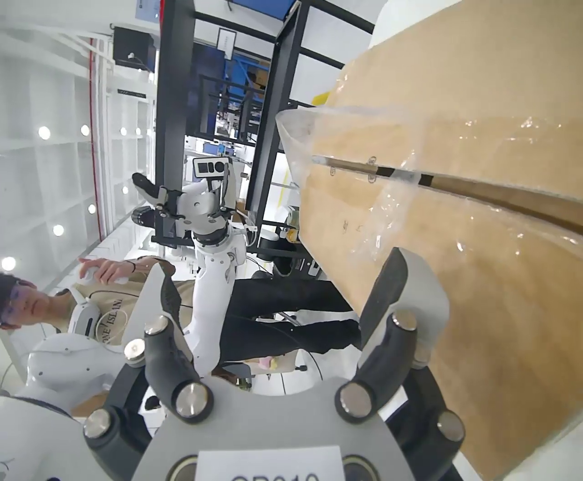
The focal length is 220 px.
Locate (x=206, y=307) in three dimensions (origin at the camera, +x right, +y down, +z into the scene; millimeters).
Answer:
(-174, 146, 481)

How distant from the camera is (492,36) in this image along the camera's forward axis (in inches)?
4.30

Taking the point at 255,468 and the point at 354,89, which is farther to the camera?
the point at 354,89

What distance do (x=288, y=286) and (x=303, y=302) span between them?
0.287ft

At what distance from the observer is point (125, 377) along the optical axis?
0.229ft

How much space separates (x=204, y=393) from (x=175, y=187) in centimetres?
82.9

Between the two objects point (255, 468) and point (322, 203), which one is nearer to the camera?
point (255, 468)

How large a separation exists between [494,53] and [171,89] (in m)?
0.715

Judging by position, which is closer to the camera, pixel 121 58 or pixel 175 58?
pixel 175 58

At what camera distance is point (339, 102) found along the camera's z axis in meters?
0.275

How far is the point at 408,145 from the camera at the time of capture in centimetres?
16.4

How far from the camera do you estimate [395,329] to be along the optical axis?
0.069m

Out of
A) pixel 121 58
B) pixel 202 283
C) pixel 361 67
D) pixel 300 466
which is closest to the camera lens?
pixel 300 466

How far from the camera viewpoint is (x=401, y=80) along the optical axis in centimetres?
17.8

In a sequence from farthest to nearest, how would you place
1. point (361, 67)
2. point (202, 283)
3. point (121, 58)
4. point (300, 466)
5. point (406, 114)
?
point (121, 58) > point (202, 283) > point (361, 67) > point (406, 114) > point (300, 466)

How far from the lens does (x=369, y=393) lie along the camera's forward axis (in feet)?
0.199

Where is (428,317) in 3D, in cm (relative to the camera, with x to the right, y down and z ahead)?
(4.7, 2.6, 7.2)

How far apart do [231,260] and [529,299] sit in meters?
0.430

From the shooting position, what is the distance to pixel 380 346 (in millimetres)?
68

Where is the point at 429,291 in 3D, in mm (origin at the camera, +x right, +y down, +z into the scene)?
(49, 18, 75)

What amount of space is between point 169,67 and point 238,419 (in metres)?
0.766

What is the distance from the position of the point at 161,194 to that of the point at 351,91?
0.279 meters

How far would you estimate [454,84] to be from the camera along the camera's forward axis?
133 millimetres
